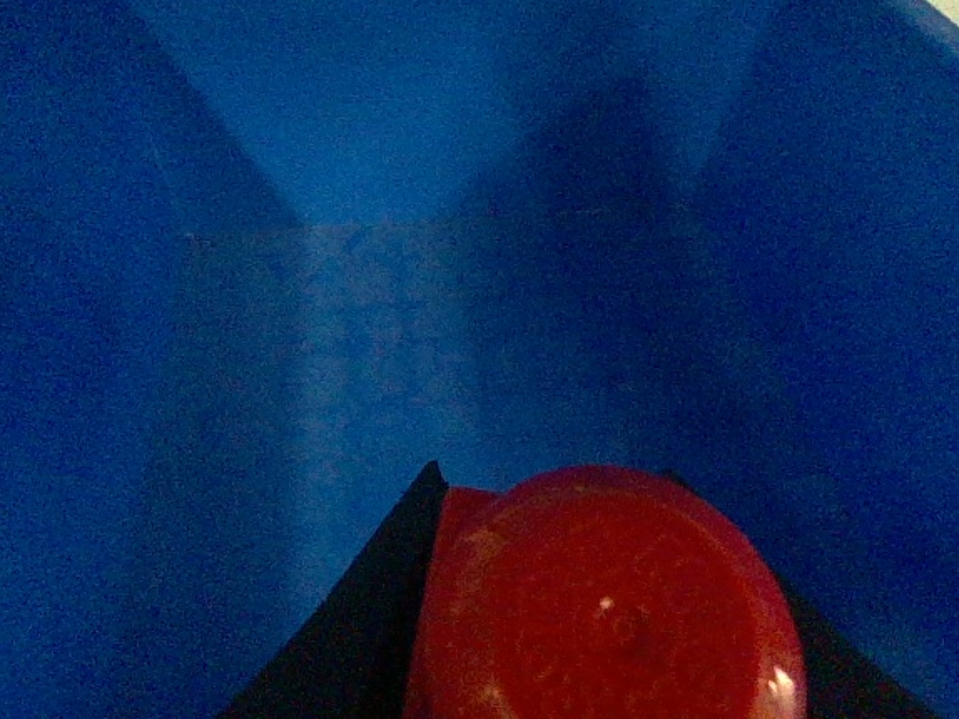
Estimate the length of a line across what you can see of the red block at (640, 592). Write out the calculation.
Physical size: about 3.5 cm
Edge pixels: (426, 592), (782, 592)
Apparent size = 782 - 426 = 356 px
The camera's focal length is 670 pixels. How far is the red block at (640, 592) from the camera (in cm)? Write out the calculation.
Depth = focal length * physical size / apparent size = 670 * 3.5 / 356 = 6.6 cm
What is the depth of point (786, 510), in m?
0.309
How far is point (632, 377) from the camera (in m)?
0.353
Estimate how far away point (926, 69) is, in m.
0.247
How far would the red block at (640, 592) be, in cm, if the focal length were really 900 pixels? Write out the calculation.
Depth = focal length * physical size / apparent size = 900 * 3.5 / 356 = 8.8 cm
